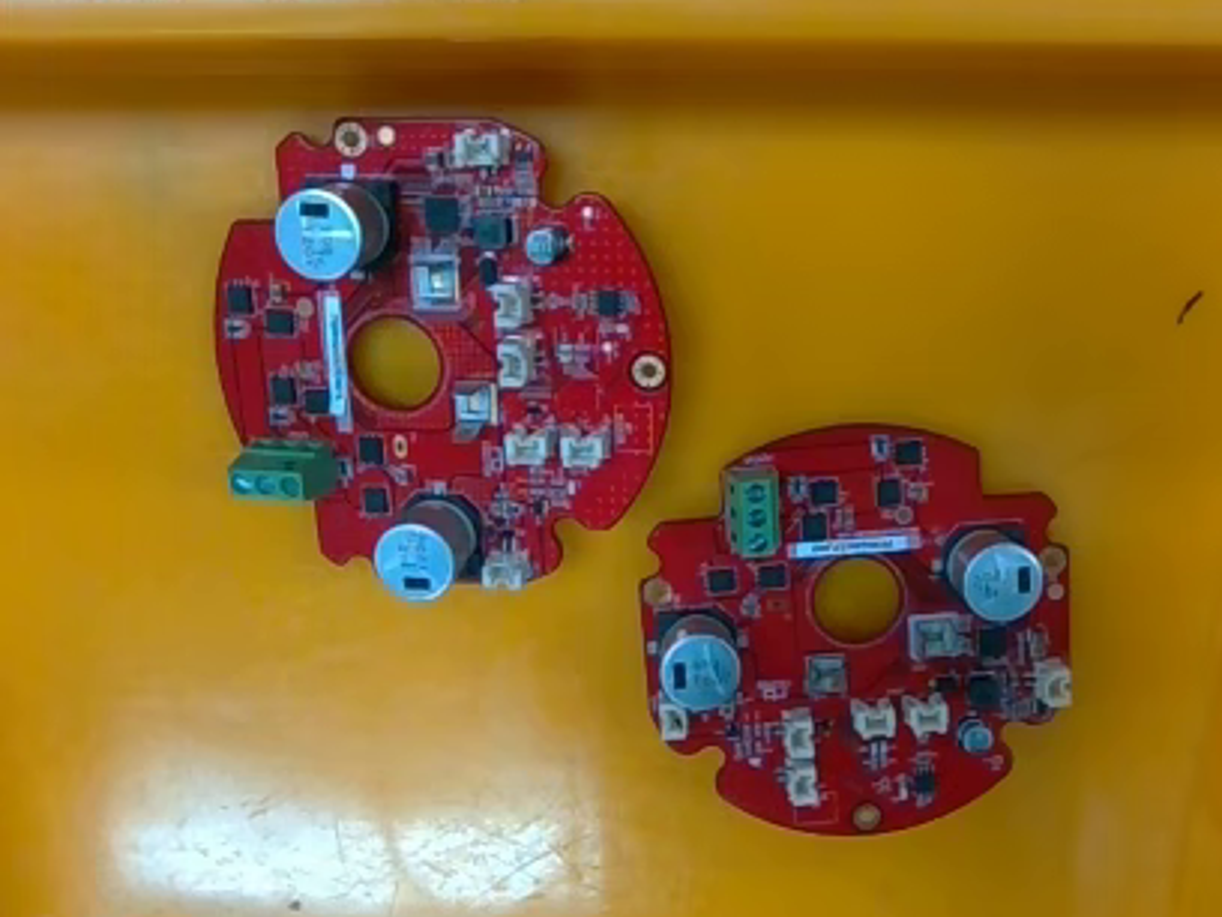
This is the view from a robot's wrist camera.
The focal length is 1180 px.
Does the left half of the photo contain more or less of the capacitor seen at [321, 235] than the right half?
More.
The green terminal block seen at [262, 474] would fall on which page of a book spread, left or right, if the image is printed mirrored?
Right.
